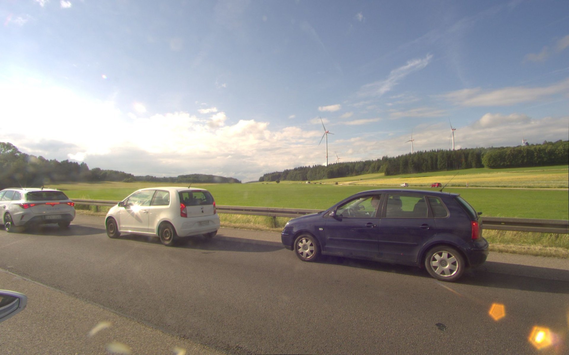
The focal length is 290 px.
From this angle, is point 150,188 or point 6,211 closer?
point 150,188

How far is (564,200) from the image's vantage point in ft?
134

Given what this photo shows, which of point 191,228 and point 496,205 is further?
point 496,205

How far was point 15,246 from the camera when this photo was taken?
7087mm

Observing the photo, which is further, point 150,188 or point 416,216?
point 150,188

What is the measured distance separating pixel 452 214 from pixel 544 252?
3.70m

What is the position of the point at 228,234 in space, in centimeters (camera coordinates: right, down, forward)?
(-179, 155, 914)

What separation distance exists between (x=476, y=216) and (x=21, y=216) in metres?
12.4

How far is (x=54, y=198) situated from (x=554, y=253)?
14361 millimetres

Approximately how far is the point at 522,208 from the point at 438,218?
36230 mm

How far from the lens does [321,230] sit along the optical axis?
565cm

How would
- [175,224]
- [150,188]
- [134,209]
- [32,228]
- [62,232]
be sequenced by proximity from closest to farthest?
1. [175,224]
2. [150,188]
3. [134,209]
4. [62,232]
5. [32,228]

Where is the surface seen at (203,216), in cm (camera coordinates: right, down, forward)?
(-218, 87, 780)

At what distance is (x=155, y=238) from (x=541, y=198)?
2224 inches

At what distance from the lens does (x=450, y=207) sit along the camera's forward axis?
15.4ft

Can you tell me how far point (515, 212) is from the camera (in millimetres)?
28472

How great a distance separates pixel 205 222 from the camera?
26.0 ft

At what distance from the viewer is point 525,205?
1402 inches

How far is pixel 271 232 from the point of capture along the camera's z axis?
9526mm

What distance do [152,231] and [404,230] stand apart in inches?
243

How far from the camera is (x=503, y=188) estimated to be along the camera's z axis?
3079 inches

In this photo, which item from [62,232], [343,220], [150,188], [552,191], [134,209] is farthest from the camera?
[552,191]

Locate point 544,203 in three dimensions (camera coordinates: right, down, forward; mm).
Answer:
(32996, 2506, 36987)
